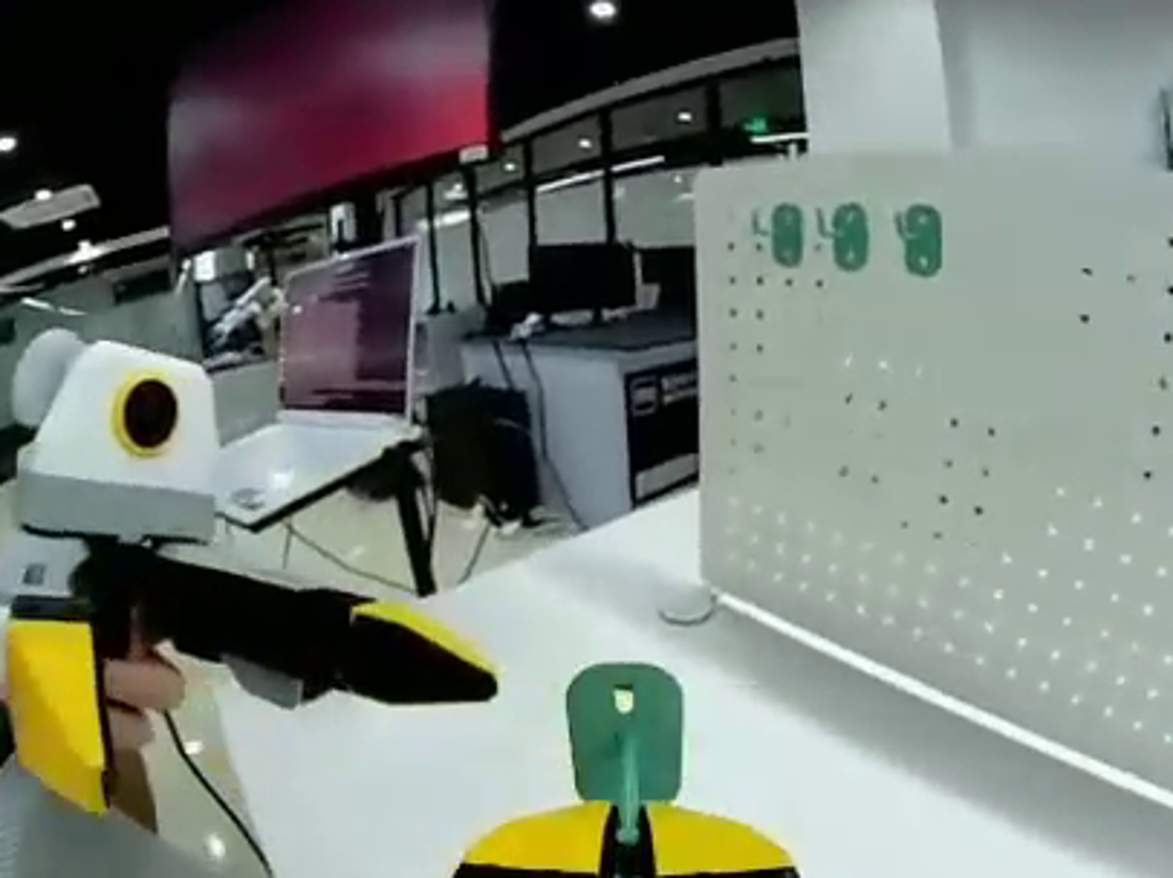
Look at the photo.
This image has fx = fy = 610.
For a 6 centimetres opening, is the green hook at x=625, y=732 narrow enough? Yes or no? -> Yes
